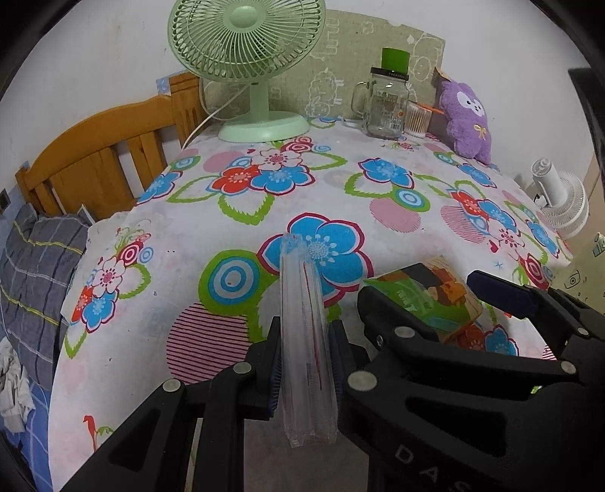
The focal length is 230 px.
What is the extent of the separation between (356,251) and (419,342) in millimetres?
118

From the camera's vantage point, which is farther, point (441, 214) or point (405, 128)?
point (405, 128)

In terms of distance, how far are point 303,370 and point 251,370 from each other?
20 mm

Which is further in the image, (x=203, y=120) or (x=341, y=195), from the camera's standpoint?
(x=203, y=120)

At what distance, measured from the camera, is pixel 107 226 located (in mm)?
334

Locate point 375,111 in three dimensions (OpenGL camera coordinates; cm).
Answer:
(12.5, 27.3, -33.6)

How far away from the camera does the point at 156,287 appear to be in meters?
0.149

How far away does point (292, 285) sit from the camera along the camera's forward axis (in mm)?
104

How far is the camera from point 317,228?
0.636ft

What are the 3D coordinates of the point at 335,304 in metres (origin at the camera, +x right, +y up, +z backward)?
(0.020, -0.025, -0.146)

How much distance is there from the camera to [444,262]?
0.464 feet

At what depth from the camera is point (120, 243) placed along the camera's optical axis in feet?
0.581

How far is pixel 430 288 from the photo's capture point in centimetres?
12.4

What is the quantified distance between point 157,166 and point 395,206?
576 millimetres

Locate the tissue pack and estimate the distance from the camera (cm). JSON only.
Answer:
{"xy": [435, 291], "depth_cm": 12.2}

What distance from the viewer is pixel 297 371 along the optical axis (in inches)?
3.12

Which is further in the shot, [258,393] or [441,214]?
[441,214]
